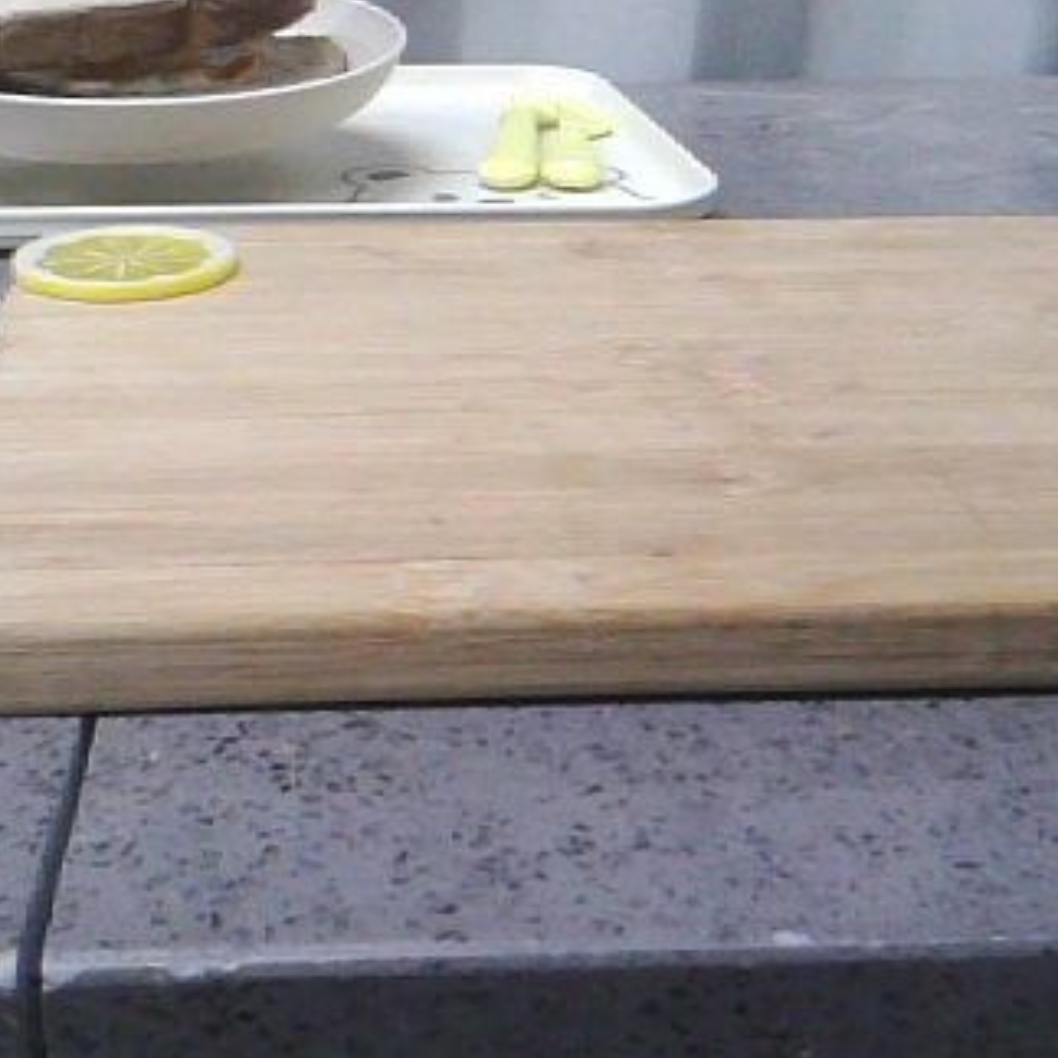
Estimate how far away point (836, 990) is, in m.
0.212
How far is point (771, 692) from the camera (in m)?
0.260
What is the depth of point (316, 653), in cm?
25.4
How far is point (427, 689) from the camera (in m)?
0.257
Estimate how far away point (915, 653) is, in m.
0.259
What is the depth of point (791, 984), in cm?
21.1
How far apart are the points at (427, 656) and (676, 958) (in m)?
0.066
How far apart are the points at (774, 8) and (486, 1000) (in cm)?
73.8
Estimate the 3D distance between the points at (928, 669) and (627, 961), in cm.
8.3
